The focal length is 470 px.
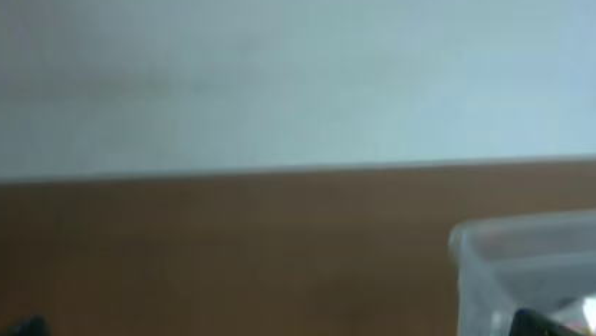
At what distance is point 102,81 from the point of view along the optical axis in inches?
23.12

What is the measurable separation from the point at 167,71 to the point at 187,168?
0.135 meters

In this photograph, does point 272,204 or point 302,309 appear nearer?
point 302,309

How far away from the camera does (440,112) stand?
62.2 centimetres

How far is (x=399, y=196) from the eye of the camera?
56.2cm

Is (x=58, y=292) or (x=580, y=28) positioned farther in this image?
(x=580, y=28)

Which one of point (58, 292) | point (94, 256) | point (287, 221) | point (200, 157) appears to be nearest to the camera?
point (58, 292)

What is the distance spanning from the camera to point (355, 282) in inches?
16.36

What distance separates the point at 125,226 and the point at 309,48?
12.00 inches

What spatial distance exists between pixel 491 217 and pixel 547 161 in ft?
0.639

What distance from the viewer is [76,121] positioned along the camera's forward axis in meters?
0.606

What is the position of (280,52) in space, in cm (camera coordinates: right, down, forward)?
(-2.2, -14.4, 58.3)

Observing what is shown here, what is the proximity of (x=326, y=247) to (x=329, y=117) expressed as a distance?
0.211m

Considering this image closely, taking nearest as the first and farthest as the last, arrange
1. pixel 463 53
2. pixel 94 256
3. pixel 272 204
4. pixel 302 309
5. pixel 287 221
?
1. pixel 302 309
2. pixel 94 256
3. pixel 287 221
4. pixel 272 204
5. pixel 463 53

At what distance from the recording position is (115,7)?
0.553 meters

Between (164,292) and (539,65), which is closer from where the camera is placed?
(164,292)

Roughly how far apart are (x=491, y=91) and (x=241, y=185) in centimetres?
34.7

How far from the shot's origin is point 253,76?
59.2 cm

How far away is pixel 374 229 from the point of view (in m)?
0.496

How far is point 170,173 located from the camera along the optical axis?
0.639m

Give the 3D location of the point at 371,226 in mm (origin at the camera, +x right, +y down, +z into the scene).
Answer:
(78, 62, 502)

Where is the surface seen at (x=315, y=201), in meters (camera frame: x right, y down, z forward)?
(0.020, 0.040, 0.556)

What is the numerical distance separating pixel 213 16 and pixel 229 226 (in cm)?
25.4
